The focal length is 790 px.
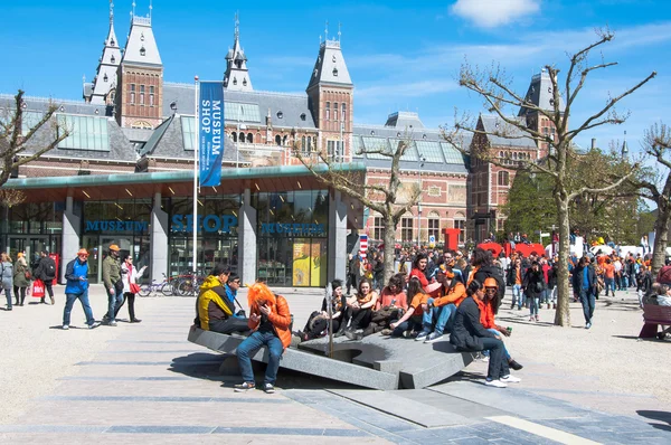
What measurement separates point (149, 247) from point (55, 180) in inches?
192

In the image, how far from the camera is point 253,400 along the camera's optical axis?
8.85 m

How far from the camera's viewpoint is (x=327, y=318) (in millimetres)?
12078

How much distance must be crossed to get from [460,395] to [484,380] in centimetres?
115

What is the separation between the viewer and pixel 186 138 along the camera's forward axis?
51562 millimetres

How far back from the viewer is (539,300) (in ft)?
76.1

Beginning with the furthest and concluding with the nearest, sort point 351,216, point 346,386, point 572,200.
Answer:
point 351,216 → point 572,200 → point 346,386

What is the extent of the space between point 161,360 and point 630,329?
10.9 metres

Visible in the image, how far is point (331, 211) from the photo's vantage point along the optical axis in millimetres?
32406

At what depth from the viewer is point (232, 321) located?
10609 mm

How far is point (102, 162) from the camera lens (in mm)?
55875

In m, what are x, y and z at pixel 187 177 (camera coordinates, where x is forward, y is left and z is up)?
(31.08, 5.84, 1.78)

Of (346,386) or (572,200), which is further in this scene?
(572,200)

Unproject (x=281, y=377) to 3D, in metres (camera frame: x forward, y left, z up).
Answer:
(10.61, 0.73, -2.08)

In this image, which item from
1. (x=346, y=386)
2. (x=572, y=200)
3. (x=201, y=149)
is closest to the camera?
(x=346, y=386)

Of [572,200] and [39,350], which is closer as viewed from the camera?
[39,350]

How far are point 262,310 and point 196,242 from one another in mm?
23118

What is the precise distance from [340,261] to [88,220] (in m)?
11.0

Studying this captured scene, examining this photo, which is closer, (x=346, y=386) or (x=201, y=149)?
(x=346, y=386)

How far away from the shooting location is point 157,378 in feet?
33.6

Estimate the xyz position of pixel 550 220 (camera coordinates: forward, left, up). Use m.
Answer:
(67.75, -18.48, 0.14)

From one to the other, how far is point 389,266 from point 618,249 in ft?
77.7

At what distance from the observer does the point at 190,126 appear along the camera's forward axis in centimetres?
5122
